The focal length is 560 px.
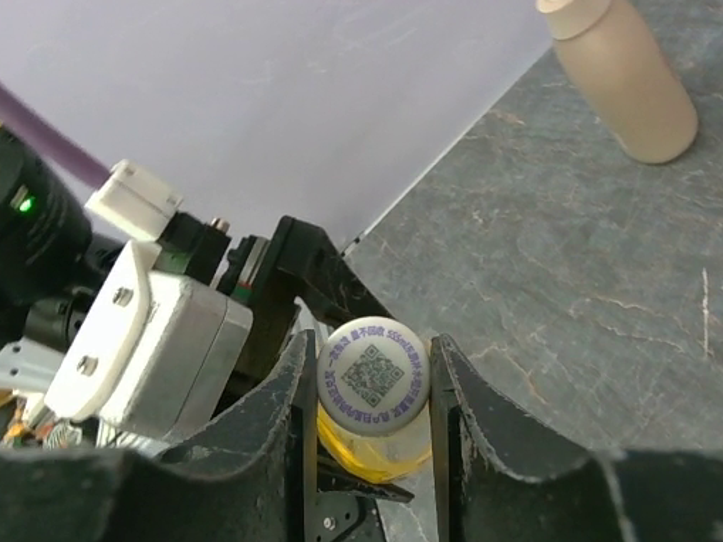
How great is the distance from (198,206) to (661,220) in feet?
1.788

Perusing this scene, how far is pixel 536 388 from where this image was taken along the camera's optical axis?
1.425ft

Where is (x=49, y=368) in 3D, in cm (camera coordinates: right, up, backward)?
(-25.4, -7.9, -46.0)

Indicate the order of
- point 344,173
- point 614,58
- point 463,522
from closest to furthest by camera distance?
1. point 463,522
2. point 614,58
3. point 344,173

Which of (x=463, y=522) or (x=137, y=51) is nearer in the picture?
(x=463, y=522)

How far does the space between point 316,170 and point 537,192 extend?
31.2cm

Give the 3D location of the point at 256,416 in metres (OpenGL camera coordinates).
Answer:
(-0.017, -0.024, -0.091)

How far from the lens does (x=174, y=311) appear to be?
143mm

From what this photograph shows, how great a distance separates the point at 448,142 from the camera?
0.750 meters

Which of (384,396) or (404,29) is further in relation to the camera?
(404,29)

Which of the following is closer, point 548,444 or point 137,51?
point 548,444

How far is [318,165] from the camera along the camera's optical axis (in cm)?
73.4

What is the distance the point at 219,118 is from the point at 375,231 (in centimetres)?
23.2

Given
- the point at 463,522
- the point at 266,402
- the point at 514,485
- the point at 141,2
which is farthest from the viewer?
the point at 141,2

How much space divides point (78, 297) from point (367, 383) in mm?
149

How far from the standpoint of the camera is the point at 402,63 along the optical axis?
676 millimetres

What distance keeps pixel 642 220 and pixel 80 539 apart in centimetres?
47.1

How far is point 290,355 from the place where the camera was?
127 mm

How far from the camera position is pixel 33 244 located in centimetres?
19.3

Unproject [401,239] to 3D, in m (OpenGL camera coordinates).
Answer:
(0.048, 0.038, -0.661)

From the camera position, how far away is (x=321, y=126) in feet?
2.307

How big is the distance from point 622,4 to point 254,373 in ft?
1.144

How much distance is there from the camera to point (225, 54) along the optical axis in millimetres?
631
